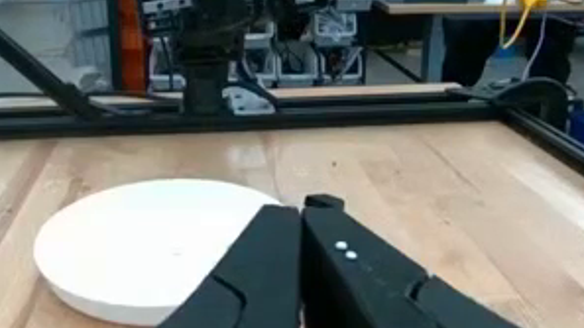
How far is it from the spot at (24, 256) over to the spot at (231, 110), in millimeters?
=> It's about 340 mm.
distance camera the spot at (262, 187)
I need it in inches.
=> 23.6 in or so.
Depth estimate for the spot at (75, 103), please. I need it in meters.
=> Depth: 0.720 m.
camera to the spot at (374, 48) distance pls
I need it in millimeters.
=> 2403 mm or so.
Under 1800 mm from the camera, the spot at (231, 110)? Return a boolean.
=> true
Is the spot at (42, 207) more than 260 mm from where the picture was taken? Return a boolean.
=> true
